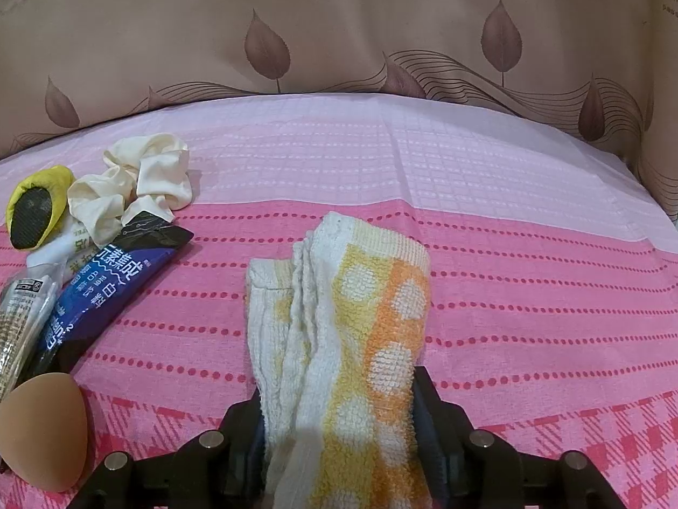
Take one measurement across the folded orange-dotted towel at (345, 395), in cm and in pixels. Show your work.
Actual size ≈ 4.6 cm
Edges: (260, 394), (413, 397)
Apparent size = √((413 - 260)² + (397 - 394)²) = 153 px
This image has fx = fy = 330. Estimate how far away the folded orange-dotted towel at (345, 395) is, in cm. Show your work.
Depth = focal length · actual size / apparent size = 330 · 4.6 / 153 = 9.9 cm
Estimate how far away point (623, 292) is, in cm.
15.7
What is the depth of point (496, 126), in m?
0.289
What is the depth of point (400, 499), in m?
0.076
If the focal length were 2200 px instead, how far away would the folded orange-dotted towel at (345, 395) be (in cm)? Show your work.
Depth = focal length · actual size / apparent size = 2200 · 4.6 / 153 = 66.1 cm
